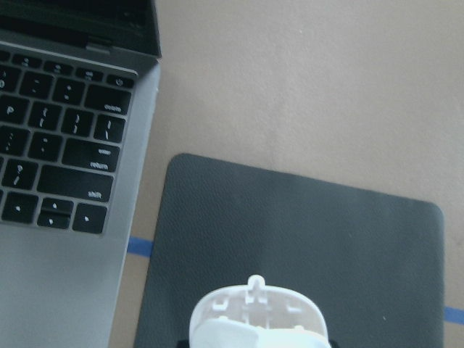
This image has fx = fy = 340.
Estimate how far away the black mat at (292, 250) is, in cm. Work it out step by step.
True size ~ 20.8 cm
Endpoints: (151, 250), (444, 250)
Apparent size = 444 - 151 = 293 px
Depth = focal length * true size / apparent size = 340 * 20.8 / 293 = 24.1 cm
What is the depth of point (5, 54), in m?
0.210
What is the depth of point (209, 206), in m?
0.220
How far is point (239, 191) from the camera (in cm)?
22.6
